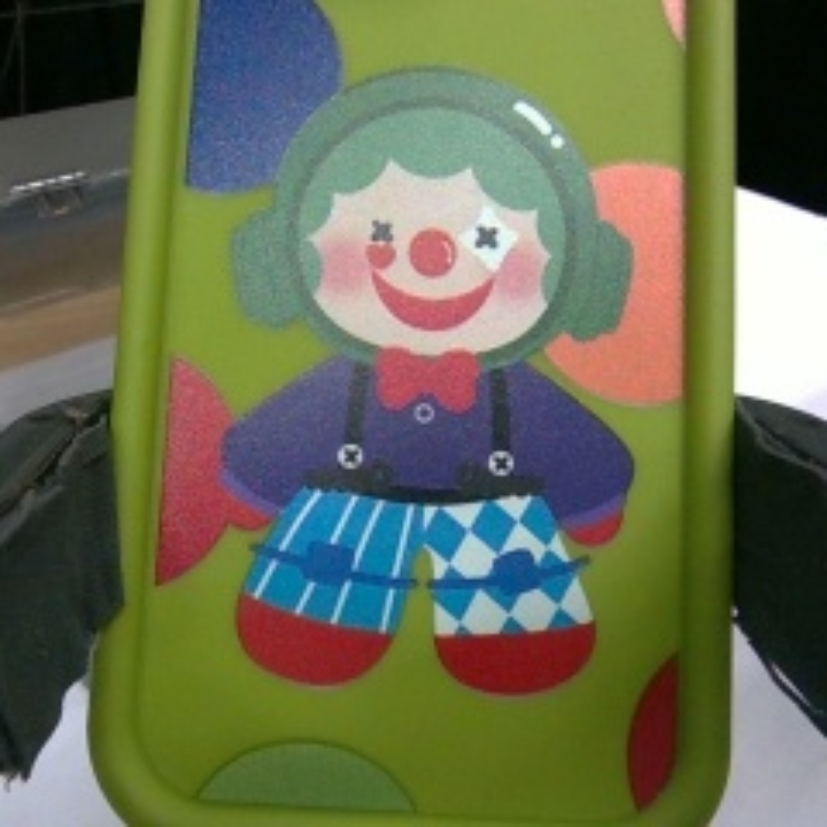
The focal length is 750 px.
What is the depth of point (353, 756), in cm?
8.4
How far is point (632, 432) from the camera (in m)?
0.084
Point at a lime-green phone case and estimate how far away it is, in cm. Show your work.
Position in the image: (415, 646)
Opposite edges: (114, 411), (727, 415)
Size in the image = √((727 - 114)² + (415 - 411)²) = 613 px
Physical size ≈ 6.8 cm
Distance = focal length · physical size / size in the image = 750 · 6.8 / 613 = 8.3 cm
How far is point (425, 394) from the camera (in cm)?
8.6
